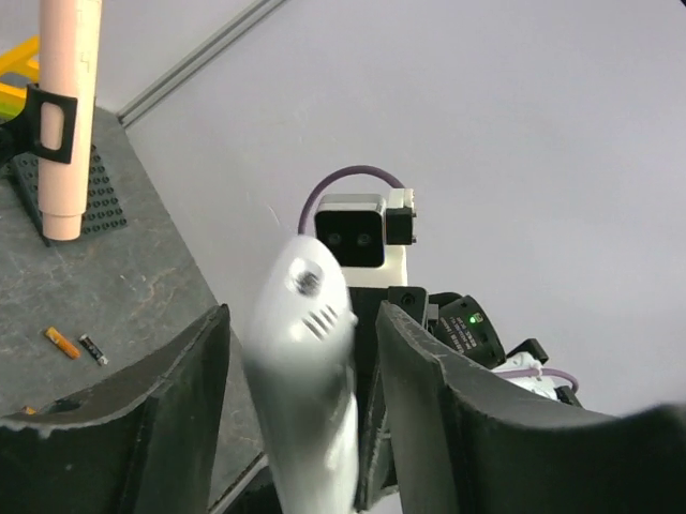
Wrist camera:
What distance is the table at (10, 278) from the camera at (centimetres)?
About 46.1 cm.
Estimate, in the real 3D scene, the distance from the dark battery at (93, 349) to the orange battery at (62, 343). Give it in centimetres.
Just about 4.1 cm.
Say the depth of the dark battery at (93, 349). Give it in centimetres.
50.7 cm, roughly.
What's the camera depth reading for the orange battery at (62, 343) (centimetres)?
It's 47.1 cm away.
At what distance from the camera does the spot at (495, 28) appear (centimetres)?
83.8 cm.
